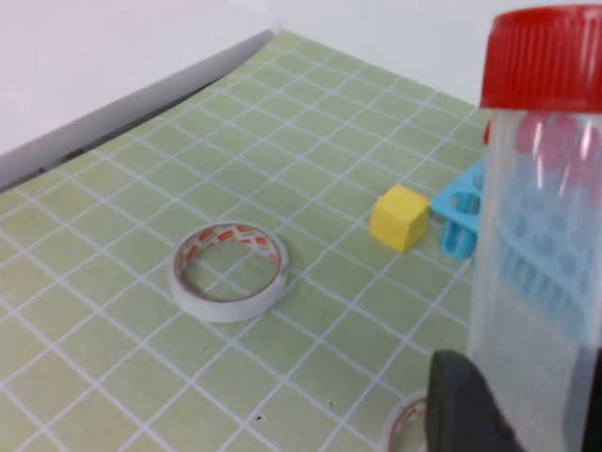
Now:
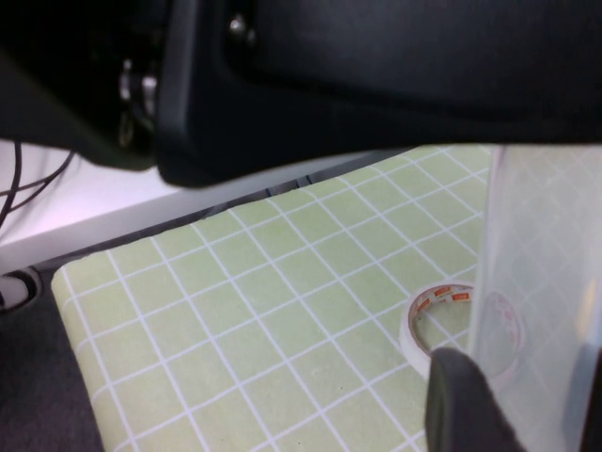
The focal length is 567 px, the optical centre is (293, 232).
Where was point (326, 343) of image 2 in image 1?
[94, 316]
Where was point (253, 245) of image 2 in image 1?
[0, 239]
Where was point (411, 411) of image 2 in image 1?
[189, 354]
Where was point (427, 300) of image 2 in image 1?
[194, 247]
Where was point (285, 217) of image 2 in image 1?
[34, 203]
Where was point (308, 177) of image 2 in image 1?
[60, 158]
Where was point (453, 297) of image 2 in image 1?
[219, 238]
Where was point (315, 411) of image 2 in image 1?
[89, 386]
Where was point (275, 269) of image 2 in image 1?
[28, 258]
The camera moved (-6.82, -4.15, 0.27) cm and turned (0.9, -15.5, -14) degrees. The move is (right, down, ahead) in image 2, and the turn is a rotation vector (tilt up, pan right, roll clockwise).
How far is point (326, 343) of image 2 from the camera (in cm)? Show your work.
In image 1: (94, 316)
Lens distortion: small
Without the rotation = (94, 316) rotated by (-0.9, 15.5, 14) degrees = (239, 290)
Disparity in x = 239 - 326 = -87 px
Pixels from centre = 239 - 293 = -54 px
Depth = (focal length * move right - pixels from centre * move ahead) / disparity = (567 * (-6.82) - (-54) * 0.27) / (-87) = (-3866.94 - (-14.58)) / (-87) = -3852.36 / (-87) = 44.3 cm
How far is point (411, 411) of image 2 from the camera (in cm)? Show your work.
In image 1: (189, 354)
Lens distortion: small
Without the rotation = (189, 354) rotated by (-0.9, 15.5, 14) degrees = (315, 351)
Disparity in x = 315 - 411 = -96 px
Pixels from centre = 315 - 293 = 22 px
Depth = (focal length * move right - pixels from centre * move ahead) / disparity = (567 * (-6.82) - 22 * 0.27) / (-96) = (-3866.94 - 5.94) / (-96) = -3872.88 / (-96) = 40.3 cm
